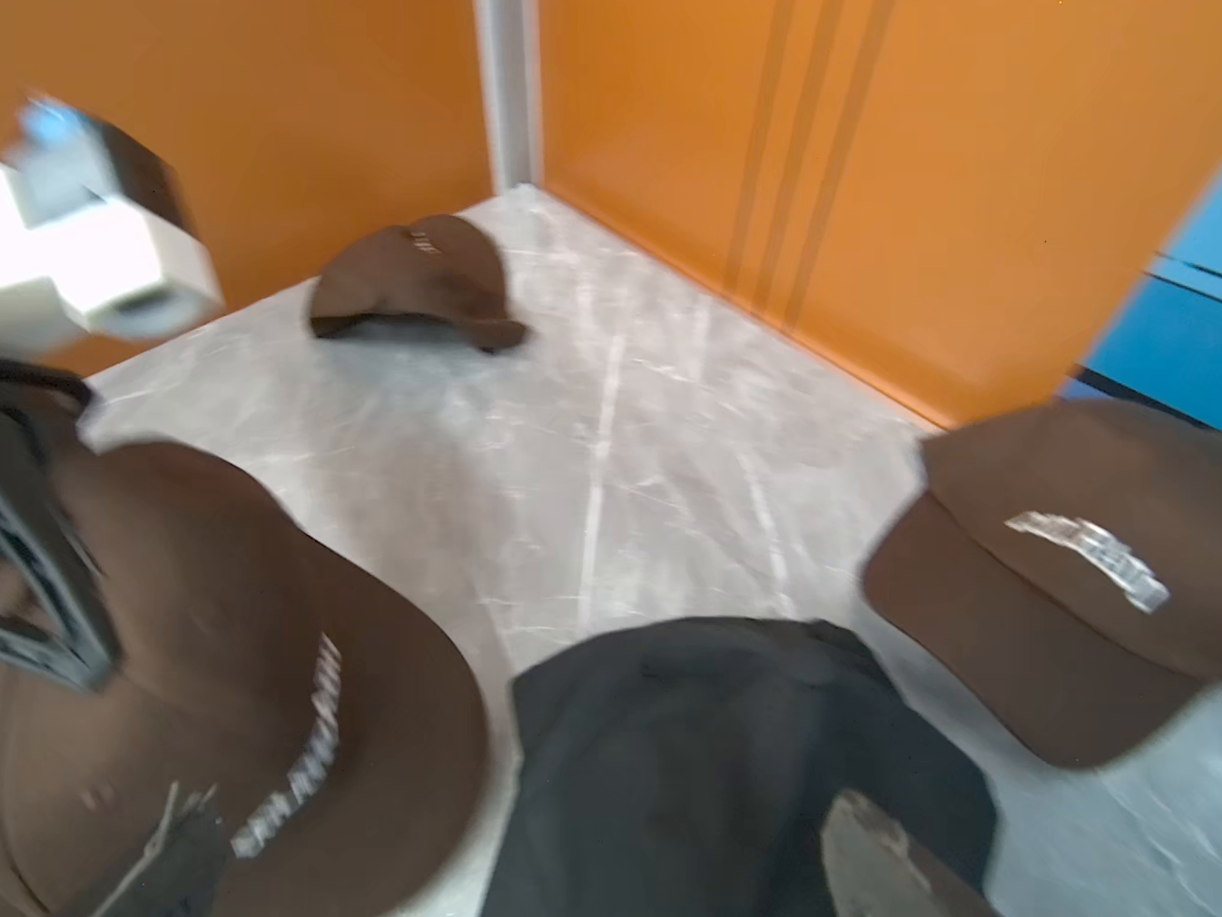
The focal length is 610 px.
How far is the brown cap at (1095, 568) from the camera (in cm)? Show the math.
Physical size ≈ 19.3 cm
Opposite edges: (980, 697), (1216, 435)
Apparent size = √((1216 − 980)² + (697 − 435)²) = 353 px
Depth = focal length × physical size ÷ apparent size = 610 × 19.3 ÷ 353 = 33.4 cm
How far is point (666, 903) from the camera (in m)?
0.208
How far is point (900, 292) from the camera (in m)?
0.478
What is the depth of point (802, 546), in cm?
42.2
